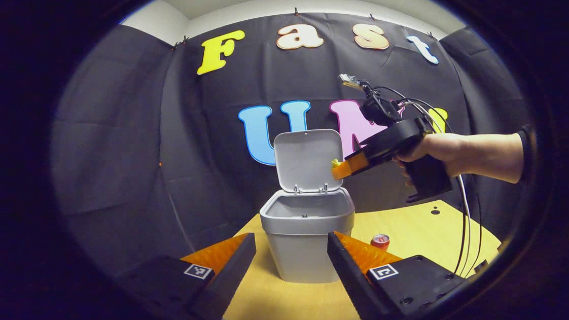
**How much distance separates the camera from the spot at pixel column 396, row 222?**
594mm

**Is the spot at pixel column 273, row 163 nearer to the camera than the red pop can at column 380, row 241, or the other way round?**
the red pop can at column 380, row 241

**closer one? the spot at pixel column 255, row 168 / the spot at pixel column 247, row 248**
the spot at pixel column 247, row 248

